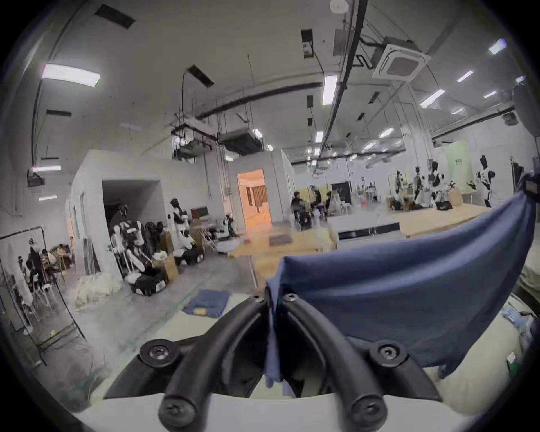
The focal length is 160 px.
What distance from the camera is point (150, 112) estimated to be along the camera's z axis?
3968 millimetres

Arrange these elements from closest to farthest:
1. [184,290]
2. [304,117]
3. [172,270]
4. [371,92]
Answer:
1. [184,290]
2. [172,270]
3. [371,92]
4. [304,117]

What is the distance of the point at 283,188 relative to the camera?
6.148 metres

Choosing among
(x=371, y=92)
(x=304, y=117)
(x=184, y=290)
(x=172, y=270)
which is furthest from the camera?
(x=304, y=117)

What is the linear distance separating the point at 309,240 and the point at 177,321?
4.103 ft

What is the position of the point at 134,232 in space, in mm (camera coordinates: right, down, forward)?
(-2326, 272, 2082)

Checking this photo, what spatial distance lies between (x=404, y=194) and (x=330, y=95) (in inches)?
186.25

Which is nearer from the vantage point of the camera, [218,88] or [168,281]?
[168,281]

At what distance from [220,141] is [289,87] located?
2.835 m

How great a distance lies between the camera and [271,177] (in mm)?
6153

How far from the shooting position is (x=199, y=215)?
504.0cm

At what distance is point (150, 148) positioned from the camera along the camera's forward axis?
15.910ft

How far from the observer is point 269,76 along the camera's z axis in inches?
147.35

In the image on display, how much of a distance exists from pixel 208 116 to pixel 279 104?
12.767 ft

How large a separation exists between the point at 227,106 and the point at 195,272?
3.796 meters

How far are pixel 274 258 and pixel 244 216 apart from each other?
4.809 metres

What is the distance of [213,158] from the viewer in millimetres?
5707

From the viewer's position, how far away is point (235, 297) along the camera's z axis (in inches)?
37.28

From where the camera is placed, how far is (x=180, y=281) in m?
2.401

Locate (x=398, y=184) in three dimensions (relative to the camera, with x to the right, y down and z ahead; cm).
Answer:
(496.6, -126.3, 488.1)

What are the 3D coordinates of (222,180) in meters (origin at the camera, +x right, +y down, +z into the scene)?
(-1.862, -1.414, 6.006)

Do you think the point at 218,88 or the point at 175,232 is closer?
the point at 175,232

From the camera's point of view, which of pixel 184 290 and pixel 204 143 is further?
pixel 204 143
